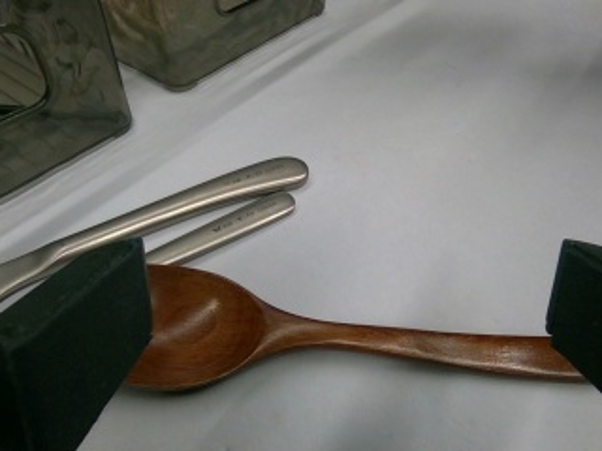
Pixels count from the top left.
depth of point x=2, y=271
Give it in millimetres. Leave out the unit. 149
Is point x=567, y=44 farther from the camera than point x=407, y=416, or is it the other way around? point x=567, y=44
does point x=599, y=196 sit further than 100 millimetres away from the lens Yes.
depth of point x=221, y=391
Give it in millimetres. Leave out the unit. 130
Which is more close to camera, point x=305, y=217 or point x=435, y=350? point x=435, y=350
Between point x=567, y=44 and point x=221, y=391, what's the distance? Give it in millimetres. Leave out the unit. 349
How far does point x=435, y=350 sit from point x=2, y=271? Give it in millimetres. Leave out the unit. 155
